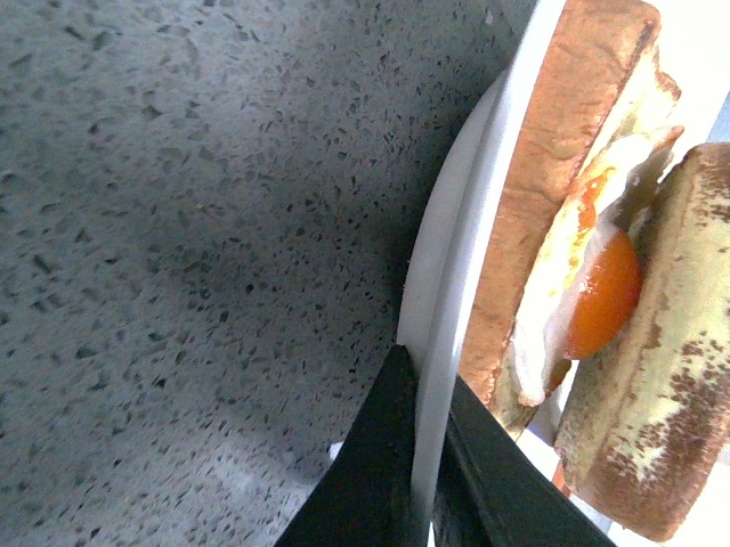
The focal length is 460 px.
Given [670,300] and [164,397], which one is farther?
[670,300]

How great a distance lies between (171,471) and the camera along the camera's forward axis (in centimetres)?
9.9

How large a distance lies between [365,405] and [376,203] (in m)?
0.06

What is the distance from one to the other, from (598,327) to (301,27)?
4.15 inches

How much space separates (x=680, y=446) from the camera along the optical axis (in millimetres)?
114

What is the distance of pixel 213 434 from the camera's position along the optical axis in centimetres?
10.5

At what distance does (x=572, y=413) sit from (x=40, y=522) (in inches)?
5.52

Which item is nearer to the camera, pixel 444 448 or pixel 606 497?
pixel 444 448

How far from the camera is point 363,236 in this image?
0.397ft

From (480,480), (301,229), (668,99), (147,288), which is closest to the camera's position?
(480,480)

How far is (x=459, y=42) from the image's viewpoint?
4.91 inches

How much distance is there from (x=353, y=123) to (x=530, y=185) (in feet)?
0.14

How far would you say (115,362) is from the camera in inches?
3.24

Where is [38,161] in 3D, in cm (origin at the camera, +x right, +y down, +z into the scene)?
(-4.7, -1.7, 6.5)

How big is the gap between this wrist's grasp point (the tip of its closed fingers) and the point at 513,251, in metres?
0.04

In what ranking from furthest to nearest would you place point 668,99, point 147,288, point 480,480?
point 668,99 > point 147,288 > point 480,480

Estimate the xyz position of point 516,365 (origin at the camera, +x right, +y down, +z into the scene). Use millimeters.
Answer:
(40, 23, 121)

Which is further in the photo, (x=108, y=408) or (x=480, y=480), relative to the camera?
(x=108, y=408)

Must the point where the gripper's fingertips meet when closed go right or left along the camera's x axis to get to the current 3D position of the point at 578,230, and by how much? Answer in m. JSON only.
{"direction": "right", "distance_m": 0.041}

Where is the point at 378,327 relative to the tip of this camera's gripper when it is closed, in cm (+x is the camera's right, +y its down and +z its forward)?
(-0.6, -0.4, 3.6)

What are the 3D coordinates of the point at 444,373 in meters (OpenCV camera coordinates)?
(0.012, 0.014, 0.068)

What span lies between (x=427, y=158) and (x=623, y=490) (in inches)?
4.16

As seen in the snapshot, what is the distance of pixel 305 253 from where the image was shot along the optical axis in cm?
10.8

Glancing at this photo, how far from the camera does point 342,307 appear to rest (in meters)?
0.12

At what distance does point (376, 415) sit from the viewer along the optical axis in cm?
7.5

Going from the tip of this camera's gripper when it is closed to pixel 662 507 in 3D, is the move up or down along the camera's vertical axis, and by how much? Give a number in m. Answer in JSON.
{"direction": "down", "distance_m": 0.041}
